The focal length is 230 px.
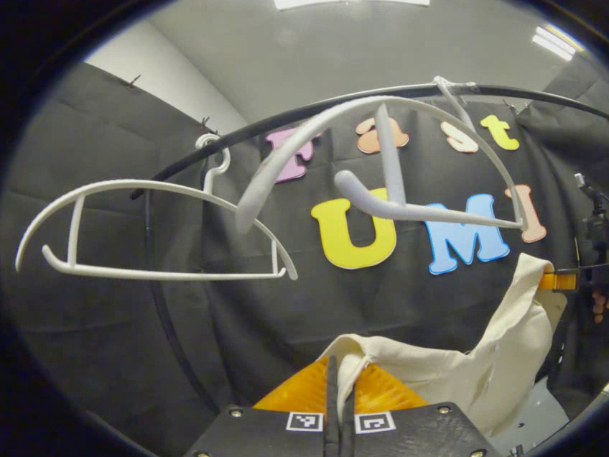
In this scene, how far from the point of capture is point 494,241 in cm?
72.6

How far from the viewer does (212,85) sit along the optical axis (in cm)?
178.5

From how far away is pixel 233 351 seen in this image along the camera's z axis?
2.524ft

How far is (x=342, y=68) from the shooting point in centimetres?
171.9

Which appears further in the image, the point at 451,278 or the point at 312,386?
the point at 451,278

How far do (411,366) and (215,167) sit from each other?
1206 millimetres

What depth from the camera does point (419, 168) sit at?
87.9cm

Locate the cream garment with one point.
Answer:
(498, 352)

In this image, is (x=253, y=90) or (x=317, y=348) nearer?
(x=317, y=348)

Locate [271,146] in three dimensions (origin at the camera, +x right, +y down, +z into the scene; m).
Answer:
(-0.172, -0.459, 1.064)

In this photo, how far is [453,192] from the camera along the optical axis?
0.819m

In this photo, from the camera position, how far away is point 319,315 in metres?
0.775

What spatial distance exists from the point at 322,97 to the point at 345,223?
2.064 meters

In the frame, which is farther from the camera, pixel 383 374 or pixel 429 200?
pixel 429 200

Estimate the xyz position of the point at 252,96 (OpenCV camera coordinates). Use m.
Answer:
(-0.633, -1.641, 2.108)

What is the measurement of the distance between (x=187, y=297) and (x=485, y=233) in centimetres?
123.7

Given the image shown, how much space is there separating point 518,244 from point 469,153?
0.552 meters

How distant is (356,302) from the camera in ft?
2.527
